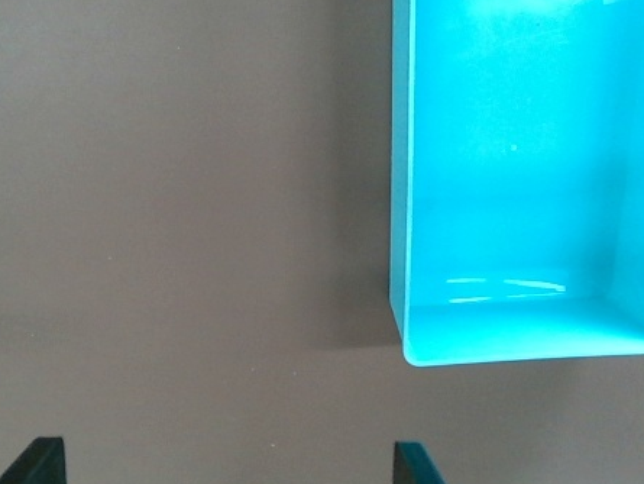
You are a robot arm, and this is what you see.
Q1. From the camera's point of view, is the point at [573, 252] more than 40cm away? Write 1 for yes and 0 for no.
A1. 1

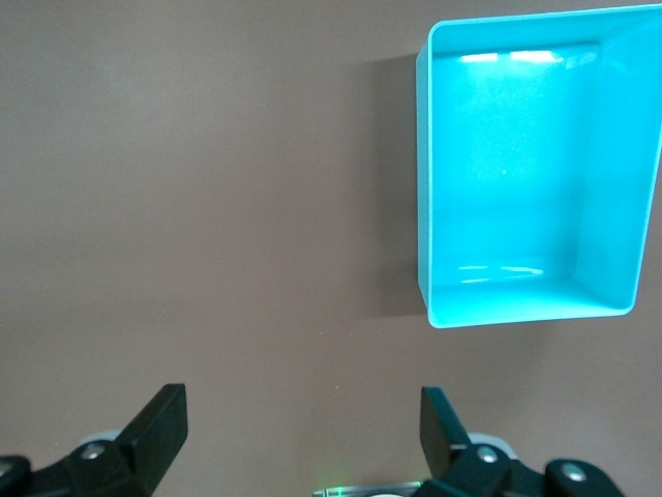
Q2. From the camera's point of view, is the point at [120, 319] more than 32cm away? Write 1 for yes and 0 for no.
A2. 1

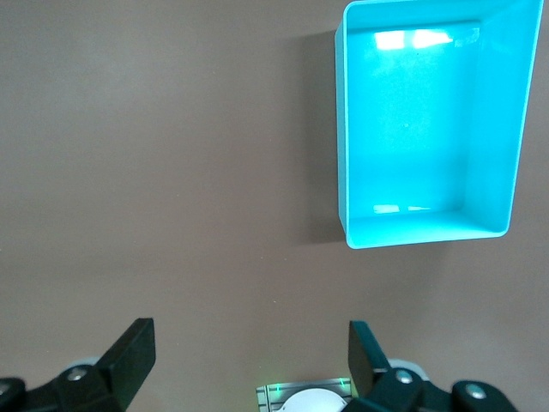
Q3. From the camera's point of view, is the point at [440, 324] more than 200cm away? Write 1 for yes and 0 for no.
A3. 0

